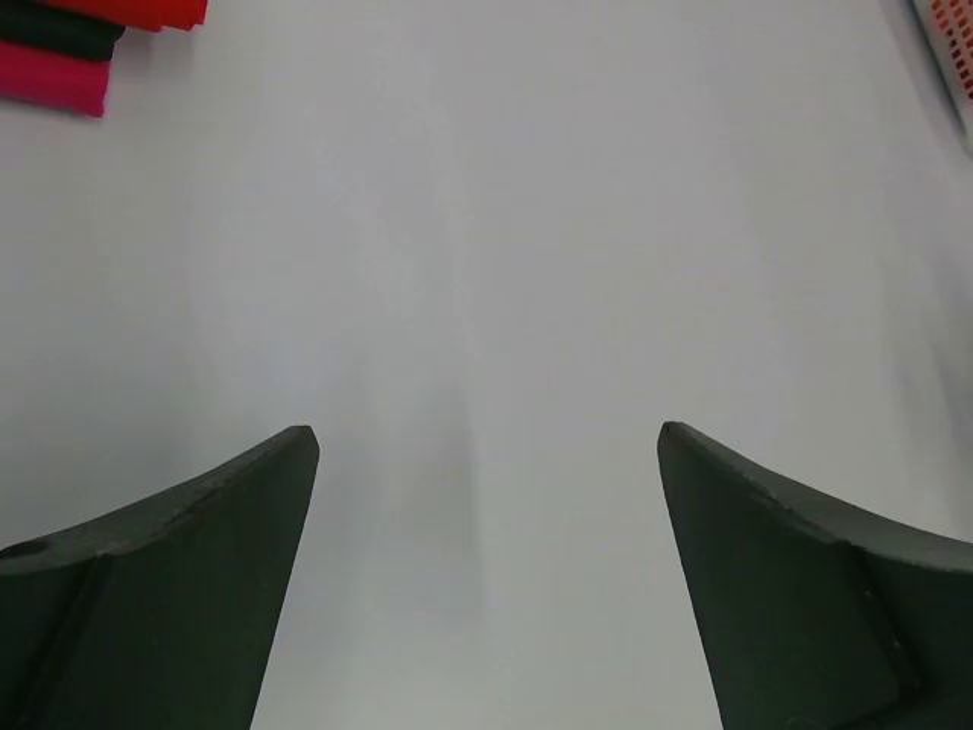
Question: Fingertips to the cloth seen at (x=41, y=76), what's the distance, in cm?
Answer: 18.0 cm

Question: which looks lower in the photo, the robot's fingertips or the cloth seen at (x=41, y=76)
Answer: the robot's fingertips

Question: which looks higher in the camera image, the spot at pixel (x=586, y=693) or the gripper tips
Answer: the gripper tips

